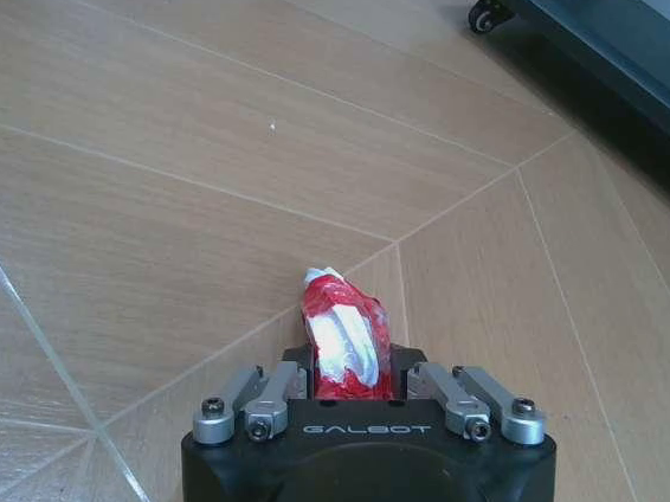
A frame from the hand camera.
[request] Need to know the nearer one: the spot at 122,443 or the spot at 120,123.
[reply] The spot at 122,443.
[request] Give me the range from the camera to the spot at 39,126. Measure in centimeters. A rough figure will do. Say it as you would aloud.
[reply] Twenty-two centimetres.
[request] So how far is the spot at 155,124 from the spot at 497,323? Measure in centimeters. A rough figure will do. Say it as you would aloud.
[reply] Twenty-two centimetres.
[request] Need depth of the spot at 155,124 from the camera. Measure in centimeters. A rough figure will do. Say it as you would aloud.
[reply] Twenty-five centimetres.
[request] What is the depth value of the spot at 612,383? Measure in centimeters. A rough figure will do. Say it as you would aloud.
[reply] Twenty-six centimetres.
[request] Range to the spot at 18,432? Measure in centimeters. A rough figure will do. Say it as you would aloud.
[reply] Fifteen centimetres.
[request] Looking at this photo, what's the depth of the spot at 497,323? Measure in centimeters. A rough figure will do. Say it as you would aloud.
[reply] Twenty-five centimetres.
